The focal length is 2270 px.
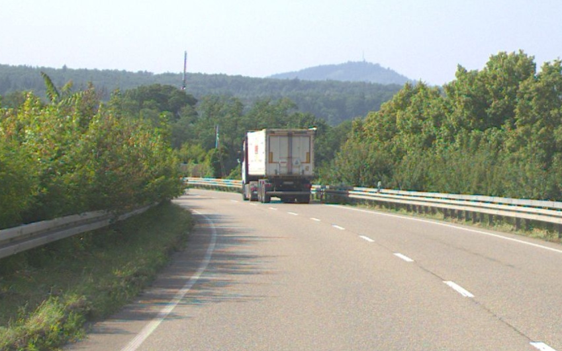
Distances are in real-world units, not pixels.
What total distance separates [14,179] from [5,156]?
27 cm

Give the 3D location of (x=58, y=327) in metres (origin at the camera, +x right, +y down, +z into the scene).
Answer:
(-1.89, 1.29, 19.42)

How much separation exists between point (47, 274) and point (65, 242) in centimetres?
404

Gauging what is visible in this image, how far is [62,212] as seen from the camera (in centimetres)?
2845

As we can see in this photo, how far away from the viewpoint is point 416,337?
69.5ft

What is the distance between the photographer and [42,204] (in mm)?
25402

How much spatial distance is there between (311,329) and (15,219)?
4.48 m

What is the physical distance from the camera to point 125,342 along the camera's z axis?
20.3 metres

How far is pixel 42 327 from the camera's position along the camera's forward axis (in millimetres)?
18811

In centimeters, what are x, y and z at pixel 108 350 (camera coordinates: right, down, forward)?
(-146, 149, 1936)

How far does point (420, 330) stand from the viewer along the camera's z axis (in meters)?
22.2

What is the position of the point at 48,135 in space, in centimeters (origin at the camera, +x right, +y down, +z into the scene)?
(-298, -51, 2935)

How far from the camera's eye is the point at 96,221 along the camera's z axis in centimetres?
3319

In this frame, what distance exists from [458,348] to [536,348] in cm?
69

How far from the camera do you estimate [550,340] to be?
67.6 ft

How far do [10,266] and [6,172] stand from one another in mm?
1769

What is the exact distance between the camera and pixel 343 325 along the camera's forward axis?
2272cm
